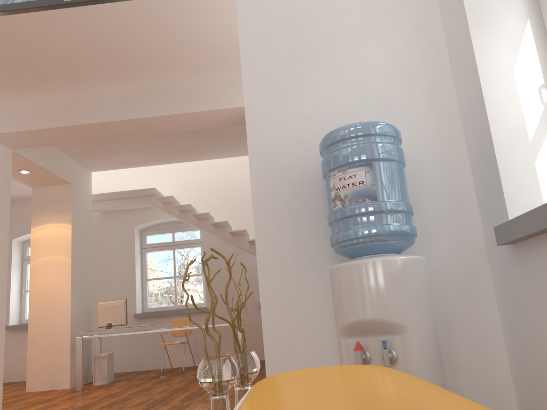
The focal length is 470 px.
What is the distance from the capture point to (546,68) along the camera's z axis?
2.17 meters

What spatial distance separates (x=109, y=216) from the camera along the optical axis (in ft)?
30.0

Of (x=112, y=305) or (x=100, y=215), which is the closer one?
(x=112, y=305)

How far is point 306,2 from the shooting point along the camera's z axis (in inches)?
105

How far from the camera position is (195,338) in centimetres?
854

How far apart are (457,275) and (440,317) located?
222 mm

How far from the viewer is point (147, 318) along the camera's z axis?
8668 millimetres

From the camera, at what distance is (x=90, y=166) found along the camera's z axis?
25.6ft

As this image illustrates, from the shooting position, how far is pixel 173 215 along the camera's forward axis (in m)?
8.38

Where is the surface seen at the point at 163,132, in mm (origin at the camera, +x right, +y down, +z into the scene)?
(-1321, -878, 5701)

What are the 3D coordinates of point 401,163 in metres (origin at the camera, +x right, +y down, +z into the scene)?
(0.56, -0.18, 2.06)

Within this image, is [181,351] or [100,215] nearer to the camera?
[181,351]

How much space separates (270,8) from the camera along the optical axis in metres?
2.68

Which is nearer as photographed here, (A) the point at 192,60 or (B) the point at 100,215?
(A) the point at 192,60

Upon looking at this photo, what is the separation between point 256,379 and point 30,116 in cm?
405

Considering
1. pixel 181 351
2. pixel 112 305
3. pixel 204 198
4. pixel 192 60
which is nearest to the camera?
pixel 192 60

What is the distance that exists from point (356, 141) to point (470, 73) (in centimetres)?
74

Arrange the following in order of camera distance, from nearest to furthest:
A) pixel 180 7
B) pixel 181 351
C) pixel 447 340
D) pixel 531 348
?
pixel 531 348 < pixel 447 340 < pixel 180 7 < pixel 181 351

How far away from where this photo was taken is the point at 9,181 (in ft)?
18.7

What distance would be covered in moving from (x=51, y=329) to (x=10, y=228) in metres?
3.36

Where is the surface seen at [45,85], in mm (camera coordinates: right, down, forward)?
(-2494, -1310, 5174)

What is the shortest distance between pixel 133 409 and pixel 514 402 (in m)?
3.40

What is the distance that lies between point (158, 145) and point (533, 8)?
5.75 metres
